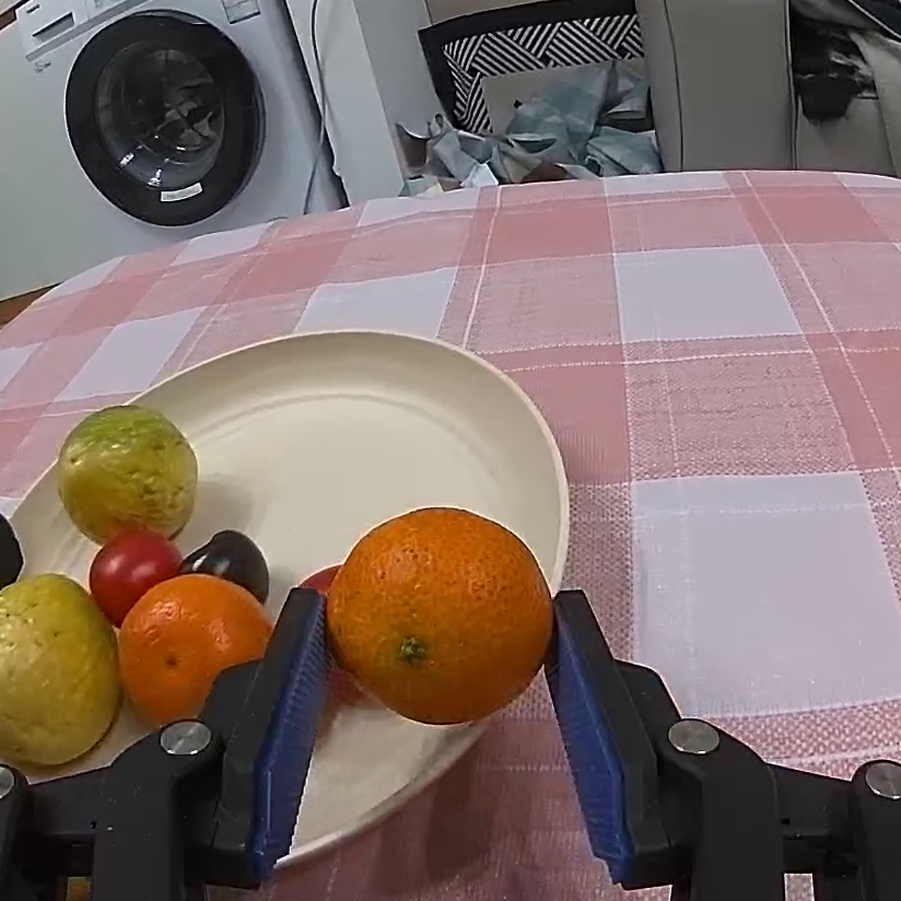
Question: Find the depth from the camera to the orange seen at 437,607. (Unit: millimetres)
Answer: approx. 105 mm

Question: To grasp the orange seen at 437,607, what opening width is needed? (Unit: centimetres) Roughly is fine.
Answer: approx. 4 cm

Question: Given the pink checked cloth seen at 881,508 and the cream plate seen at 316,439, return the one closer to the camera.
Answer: the pink checked cloth

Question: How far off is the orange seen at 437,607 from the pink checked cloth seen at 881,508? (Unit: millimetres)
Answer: approx. 142 mm

